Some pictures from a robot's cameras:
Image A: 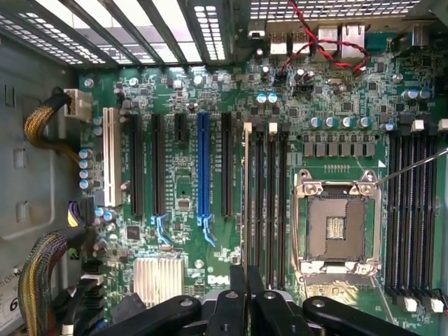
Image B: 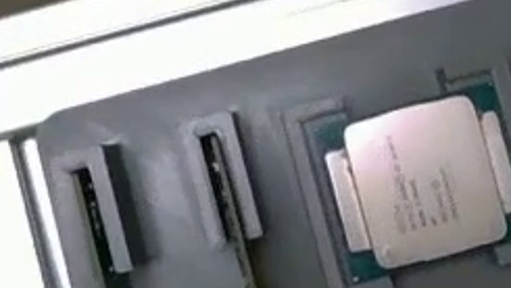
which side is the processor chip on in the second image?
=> right
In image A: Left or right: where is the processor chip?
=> right
